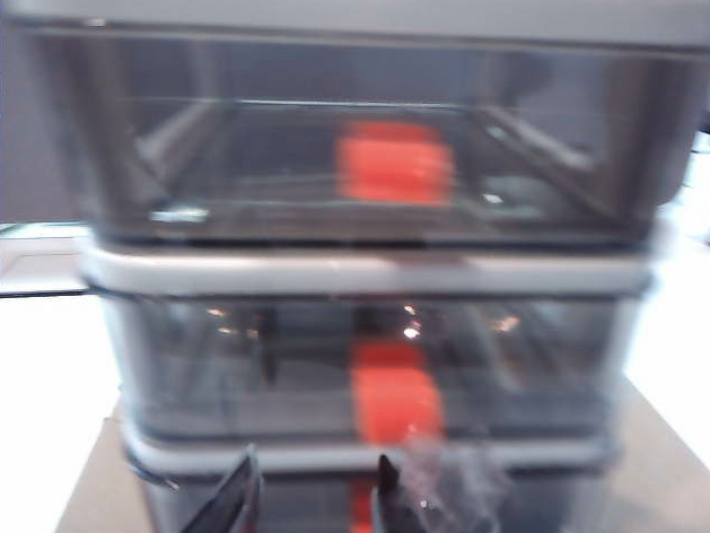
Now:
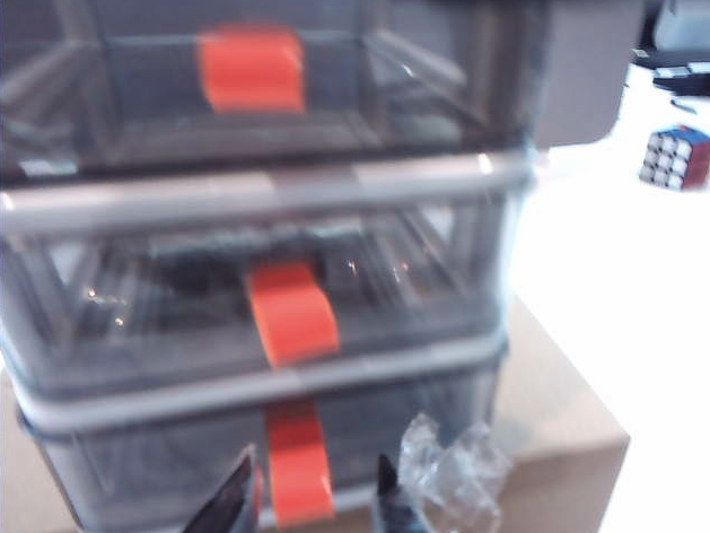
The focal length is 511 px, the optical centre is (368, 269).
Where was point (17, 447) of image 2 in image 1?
[118, 487]
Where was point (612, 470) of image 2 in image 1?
out of view
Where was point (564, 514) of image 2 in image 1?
out of view
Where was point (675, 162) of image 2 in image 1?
out of view
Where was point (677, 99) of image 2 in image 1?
out of view
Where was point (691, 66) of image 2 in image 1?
out of view
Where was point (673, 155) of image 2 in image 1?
out of view
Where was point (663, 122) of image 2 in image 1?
out of view
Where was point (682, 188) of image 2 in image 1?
out of view
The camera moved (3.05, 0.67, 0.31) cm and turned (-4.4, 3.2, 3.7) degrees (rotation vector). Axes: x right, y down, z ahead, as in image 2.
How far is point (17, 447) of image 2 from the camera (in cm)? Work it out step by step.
Match in image 1: (118, 487)
Lens distortion: small
Without the rotation = (118, 487) rotated by (4.4, -3.2, -3.7) degrees = (104, 464)
Parallax in x = 104 - 17 = 87 px
Pixels from centre = 104 - 368 = -264 px
Depth = (focal length · move right - pixels from centre · move ahead) / parallax = (511 · 3.05 - (-264) · 0.31) / 87 = (1558.55 - (-81.84)) / 87 = 1640.39 / 87 = 18.9 cm
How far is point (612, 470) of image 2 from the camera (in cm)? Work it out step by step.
Match in image 1: out of view, so can't triangulate
Depth by eye ≈ 19.5 cm
